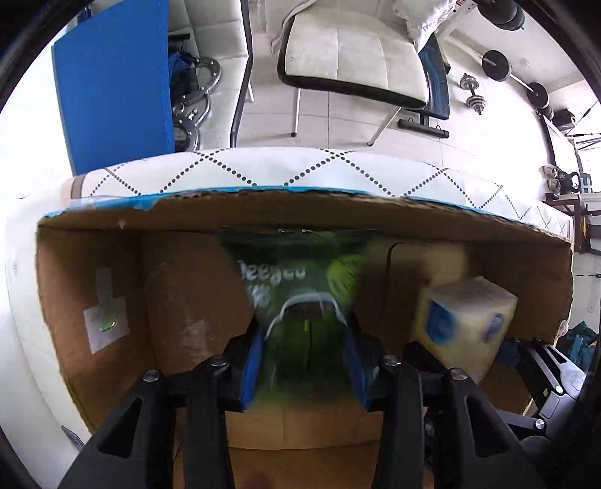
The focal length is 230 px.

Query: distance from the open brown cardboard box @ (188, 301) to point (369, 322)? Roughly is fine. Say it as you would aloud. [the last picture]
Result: fifteen centimetres
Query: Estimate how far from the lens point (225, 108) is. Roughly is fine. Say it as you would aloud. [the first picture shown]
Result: forty-three centimetres
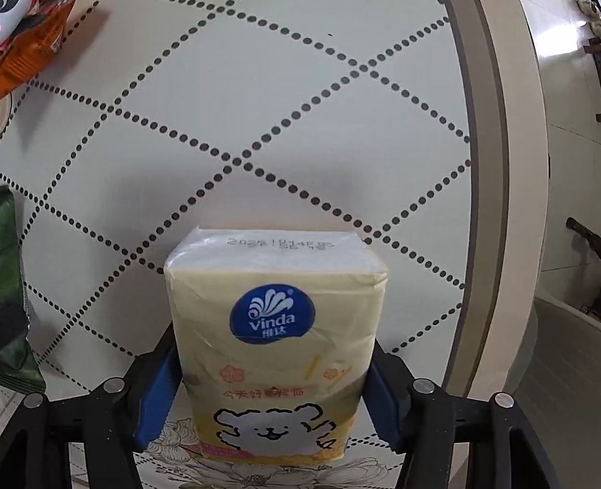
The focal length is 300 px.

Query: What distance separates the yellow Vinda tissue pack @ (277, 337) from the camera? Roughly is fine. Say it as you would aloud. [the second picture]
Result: eight centimetres
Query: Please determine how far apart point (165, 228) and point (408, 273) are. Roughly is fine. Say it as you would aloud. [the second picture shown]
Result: ten centimetres
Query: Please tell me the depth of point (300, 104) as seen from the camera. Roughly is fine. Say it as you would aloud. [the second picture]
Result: ten centimetres
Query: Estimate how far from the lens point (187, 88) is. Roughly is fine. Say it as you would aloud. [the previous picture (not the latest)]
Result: forty centimetres
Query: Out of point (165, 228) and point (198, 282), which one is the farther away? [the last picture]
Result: point (165, 228)
